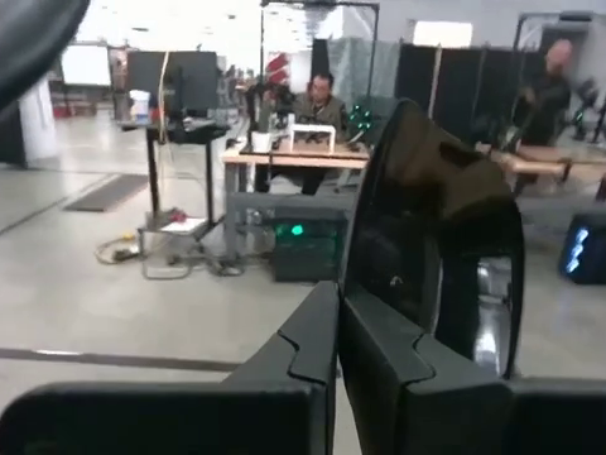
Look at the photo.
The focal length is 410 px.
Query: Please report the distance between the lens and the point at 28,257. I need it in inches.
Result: Roughly 133 in from the viewpoint.
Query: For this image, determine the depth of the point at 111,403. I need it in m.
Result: 0.03 m from the camera.
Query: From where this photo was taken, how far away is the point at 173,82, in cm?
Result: I'd say 327 cm.
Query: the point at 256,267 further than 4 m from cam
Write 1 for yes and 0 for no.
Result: 0
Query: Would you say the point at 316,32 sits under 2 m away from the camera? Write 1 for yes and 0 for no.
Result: 0
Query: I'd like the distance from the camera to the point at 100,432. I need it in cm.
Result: Its depth is about 4 cm.
